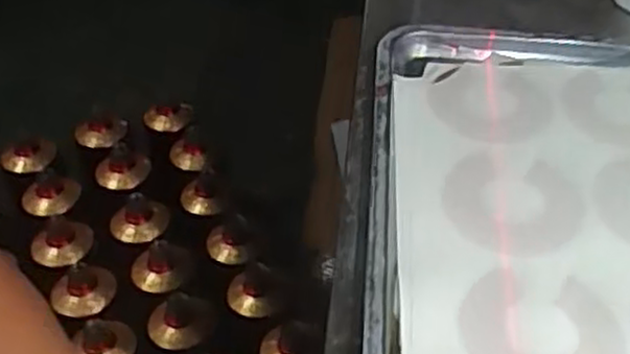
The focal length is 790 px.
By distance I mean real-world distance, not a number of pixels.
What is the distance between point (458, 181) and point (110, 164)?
2.602 feet

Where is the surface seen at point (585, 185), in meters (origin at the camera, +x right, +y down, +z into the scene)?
(0.172, 0.005, 0.487)

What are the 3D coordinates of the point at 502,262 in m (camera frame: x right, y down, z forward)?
(0.108, 0.049, 0.449)

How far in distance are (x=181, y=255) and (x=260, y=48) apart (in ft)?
1.647

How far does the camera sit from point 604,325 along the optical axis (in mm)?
414

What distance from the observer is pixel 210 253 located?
104.7 centimetres

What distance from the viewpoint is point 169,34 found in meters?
1.593

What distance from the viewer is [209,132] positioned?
1604mm

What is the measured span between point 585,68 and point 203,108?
107.5 cm

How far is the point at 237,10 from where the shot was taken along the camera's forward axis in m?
1.377

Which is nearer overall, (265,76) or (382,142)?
(382,142)

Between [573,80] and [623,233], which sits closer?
[623,233]

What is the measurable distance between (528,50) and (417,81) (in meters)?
0.098

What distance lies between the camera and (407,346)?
40.5 cm

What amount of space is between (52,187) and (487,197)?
32.60 inches

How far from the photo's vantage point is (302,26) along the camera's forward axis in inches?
51.99

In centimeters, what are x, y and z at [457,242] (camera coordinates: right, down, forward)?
(8.2, 3.8, 45.1)

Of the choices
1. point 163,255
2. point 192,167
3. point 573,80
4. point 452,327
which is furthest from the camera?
point 192,167

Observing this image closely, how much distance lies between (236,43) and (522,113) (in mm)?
975

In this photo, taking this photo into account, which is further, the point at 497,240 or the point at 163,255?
the point at 163,255

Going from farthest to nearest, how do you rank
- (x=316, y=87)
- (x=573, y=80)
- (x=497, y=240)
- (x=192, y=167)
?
(x=316, y=87), (x=192, y=167), (x=573, y=80), (x=497, y=240)

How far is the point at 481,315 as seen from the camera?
1.373 ft

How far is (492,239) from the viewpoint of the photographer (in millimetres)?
457
